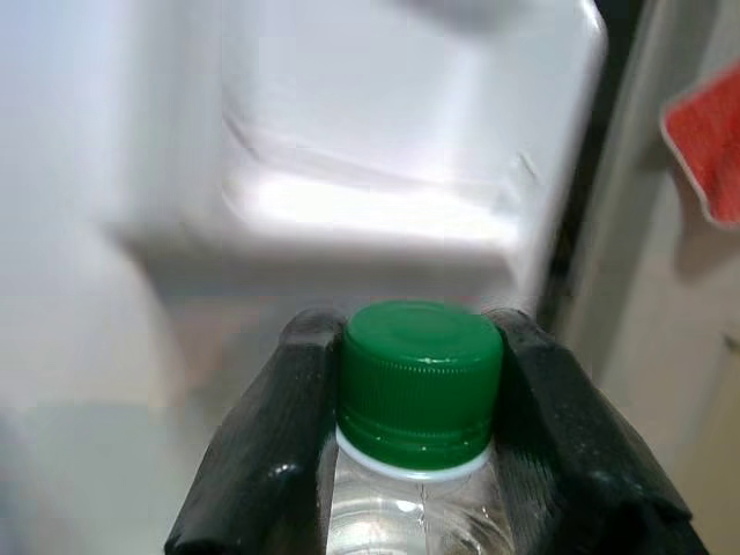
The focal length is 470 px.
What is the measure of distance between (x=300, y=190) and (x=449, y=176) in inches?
3.46

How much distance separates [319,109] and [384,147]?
0.130ft

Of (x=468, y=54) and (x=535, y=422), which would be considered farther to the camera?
(x=468, y=54)

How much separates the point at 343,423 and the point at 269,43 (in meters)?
0.165

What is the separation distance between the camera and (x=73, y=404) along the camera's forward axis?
192mm

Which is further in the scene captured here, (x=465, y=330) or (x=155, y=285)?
(x=155, y=285)

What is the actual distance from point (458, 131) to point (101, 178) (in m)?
0.173

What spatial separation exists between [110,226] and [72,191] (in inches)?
0.65

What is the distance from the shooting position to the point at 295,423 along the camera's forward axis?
0.061 metres

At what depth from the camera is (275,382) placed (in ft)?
0.220

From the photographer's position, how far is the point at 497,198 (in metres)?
0.242

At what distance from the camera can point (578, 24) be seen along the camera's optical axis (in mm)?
217

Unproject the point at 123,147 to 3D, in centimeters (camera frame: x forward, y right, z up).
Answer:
(15.9, -8.5, 4.4)

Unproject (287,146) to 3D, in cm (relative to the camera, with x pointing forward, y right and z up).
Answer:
(20.2, -3.7, 5.6)

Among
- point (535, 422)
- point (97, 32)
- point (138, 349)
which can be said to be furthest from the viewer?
point (138, 349)

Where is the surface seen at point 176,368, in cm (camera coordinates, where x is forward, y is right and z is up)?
(21.0, -8.9, -4.1)

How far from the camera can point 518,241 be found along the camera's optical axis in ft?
0.773

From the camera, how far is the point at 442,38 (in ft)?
0.797

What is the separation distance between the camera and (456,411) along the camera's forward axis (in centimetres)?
7.2

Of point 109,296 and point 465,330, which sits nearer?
point 465,330

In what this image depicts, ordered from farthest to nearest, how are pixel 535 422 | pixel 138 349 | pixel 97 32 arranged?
pixel 138 349 > pixel 97 32 > pixel 535 422

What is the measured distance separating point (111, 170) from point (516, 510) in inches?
6.29

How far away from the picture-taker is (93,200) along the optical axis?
0.537ft
